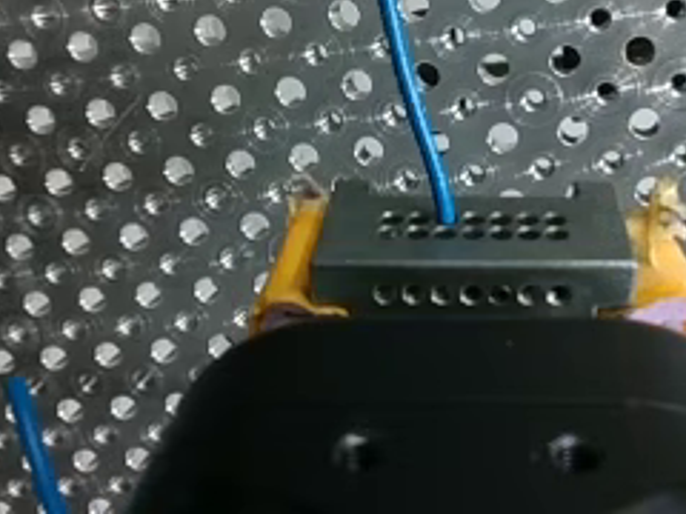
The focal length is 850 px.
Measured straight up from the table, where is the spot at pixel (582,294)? 5.2 in
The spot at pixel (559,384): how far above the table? 6.7 in
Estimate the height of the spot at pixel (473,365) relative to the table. 6.7 in
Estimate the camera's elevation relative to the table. 9.5 in
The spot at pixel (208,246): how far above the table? 0.0 in
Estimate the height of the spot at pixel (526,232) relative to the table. 5.0 in
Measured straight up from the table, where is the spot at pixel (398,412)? 6.9 in
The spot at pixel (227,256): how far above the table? 0.0 in
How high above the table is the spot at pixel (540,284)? 5.3 in
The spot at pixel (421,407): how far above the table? 6.9 in
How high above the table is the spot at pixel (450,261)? 5.3 in
